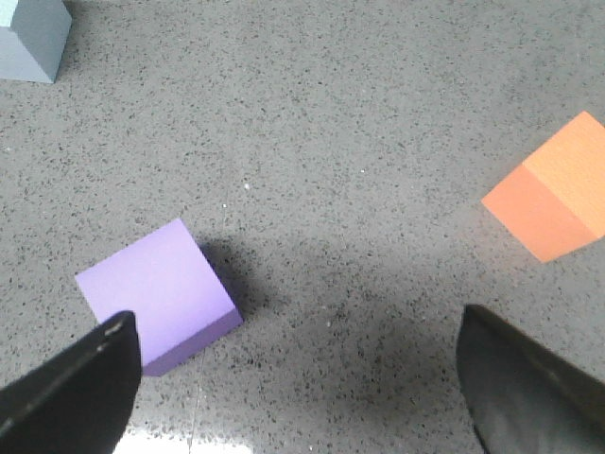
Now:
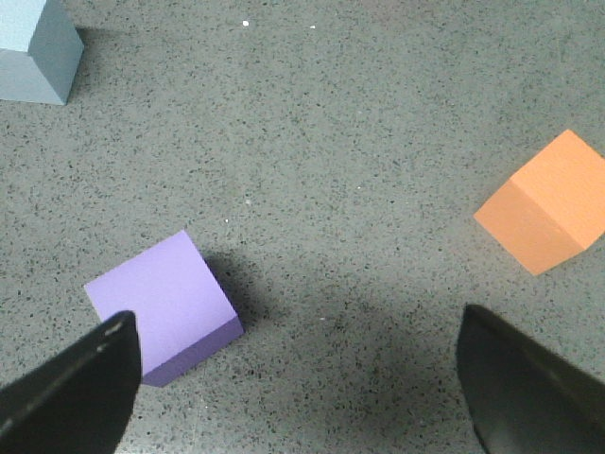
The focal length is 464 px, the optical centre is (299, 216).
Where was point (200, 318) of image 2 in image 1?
[197, 311]
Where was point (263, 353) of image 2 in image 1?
[263, 342]
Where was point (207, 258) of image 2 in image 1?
[204, 246]
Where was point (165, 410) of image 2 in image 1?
[163, 400]
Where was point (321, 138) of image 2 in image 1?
[323, 119]
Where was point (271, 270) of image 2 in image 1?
[271, 257]
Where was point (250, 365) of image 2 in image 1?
[250, 354]
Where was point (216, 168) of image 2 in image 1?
[213, 151]
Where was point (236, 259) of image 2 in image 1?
[235, 246]
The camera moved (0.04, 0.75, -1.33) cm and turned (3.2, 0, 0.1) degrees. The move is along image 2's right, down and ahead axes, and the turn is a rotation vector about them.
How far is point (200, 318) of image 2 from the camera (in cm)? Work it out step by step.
Same point in image 1: (197, 311)
Lens distortion: small
With the camera's turn undone = (197, 311) rotated by (-3.2, 0, -0.1) degrees = (196, 339)
Disparity in y = 339 - 318 = 21 px
Pixels from centre = 339 - 216 = 123 px
Depth = (focal length * move down - pixels from centre * move ahead) / disparity = (464 * 0.75 - 123 * (-1.33)) / 21 = (348 - (-163.59)) / 21 = 511.59 / 21 = 24.4 cm
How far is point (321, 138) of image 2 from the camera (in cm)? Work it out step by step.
Same point in image 1: (323, 119)
Lens distortion: small
With the camera's turn undone = (323, 119) rotated by (-3.2, 0, -0.1) degrees = (323, 146)
Disparity in y = 146 - 138 = 8 px, too small to triangulate
Depth by eye ≈ 36.5 cm
